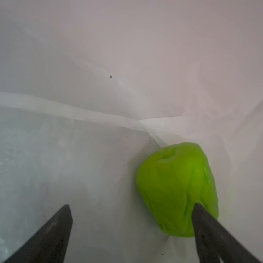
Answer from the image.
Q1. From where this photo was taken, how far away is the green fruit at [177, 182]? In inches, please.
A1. roughly 4.8 inches

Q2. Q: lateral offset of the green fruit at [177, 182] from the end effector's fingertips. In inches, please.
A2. 1.5 inches to the right

